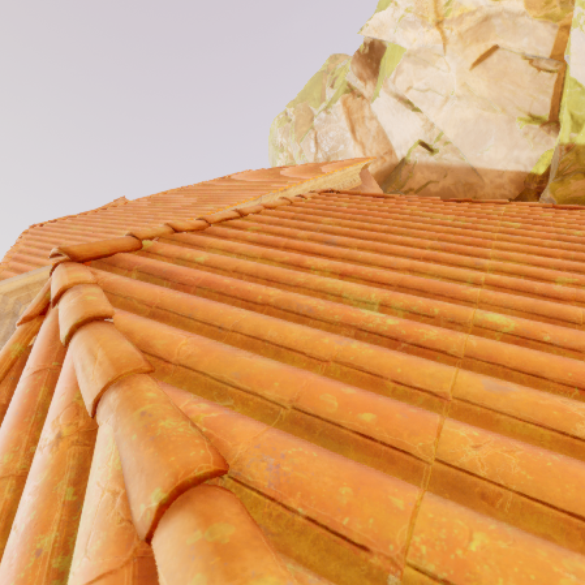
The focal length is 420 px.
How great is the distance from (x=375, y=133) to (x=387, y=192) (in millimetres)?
3195

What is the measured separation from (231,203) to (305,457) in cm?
856

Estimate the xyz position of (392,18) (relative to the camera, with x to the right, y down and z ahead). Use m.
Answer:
(4.01, -10.98, 15.69)

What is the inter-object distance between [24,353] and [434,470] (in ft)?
5.33

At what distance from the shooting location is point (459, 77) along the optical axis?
1483 cm

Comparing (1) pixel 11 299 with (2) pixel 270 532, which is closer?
(2) pixel 270 532

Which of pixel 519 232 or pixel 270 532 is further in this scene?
pixel 519 232

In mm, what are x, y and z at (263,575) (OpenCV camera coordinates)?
(-44, 423, 679)

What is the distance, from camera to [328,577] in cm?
76

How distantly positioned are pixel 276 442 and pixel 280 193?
31.7 feet

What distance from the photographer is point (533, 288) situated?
1.98 m

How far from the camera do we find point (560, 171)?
36.7ft

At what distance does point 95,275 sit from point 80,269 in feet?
0.25

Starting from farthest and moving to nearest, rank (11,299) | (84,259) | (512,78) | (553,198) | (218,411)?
(512,78) > (553,198) > (11,299) > (84,259) > (218,411)

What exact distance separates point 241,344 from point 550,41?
51.7 feet

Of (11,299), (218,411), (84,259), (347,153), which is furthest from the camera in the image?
(347,153)

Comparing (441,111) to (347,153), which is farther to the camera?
(347,153)

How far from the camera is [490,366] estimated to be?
136 centimetres

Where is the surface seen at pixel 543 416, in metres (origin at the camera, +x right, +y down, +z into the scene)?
(0.64, 0.31, 1.11)

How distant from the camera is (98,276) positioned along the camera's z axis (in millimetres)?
1887

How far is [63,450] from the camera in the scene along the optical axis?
113cm

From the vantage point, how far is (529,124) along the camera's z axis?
13633 millimetres

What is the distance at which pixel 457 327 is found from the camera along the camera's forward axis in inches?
64.3
